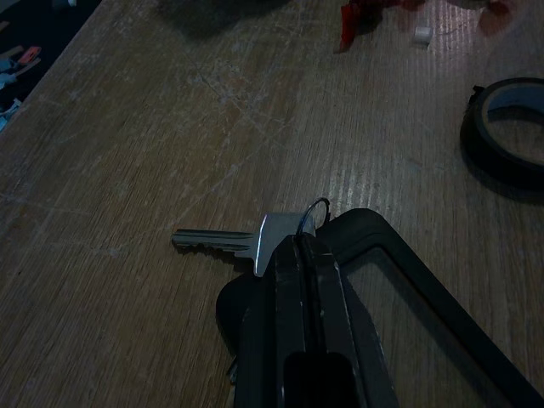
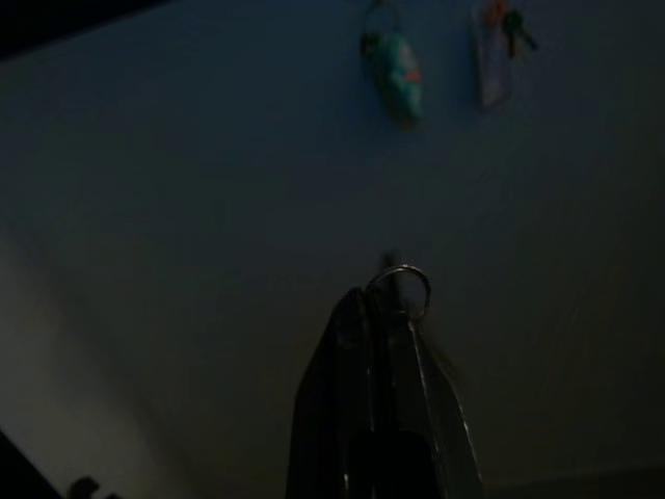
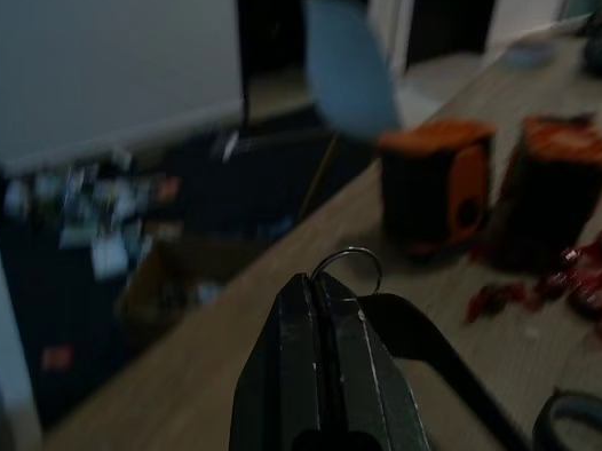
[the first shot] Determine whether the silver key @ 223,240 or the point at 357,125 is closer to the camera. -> the silver key @ 223,240
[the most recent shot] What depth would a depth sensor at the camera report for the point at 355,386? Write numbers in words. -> seven centimetres
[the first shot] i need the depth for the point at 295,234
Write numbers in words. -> thirteen centimetres
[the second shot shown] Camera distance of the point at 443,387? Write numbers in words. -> seven centimetres
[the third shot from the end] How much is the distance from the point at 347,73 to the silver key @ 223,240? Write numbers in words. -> eleven centimetres
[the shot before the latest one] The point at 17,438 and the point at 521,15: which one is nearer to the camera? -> the point at 521,15
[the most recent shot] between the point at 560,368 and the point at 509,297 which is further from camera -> the point at 509,297
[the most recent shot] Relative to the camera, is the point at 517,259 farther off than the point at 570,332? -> yes
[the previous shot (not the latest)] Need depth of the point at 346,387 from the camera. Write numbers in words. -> eight centimetres
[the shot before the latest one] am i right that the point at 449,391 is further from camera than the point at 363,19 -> no
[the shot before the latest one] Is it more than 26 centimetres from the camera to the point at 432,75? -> yes
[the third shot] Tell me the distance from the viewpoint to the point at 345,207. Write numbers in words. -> forty-three centimetres
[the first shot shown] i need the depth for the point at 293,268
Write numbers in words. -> nine centimetres
